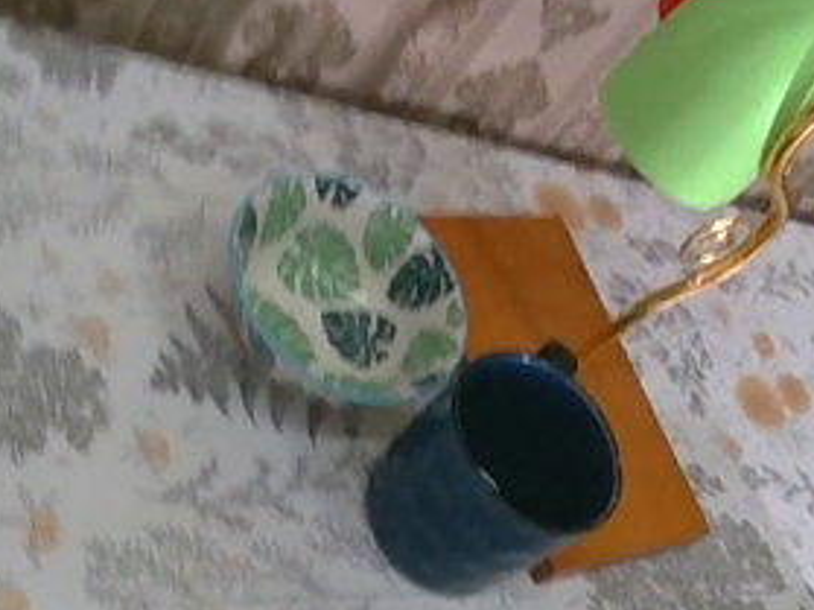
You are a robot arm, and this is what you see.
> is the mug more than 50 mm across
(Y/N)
Y
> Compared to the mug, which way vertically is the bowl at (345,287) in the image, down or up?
up
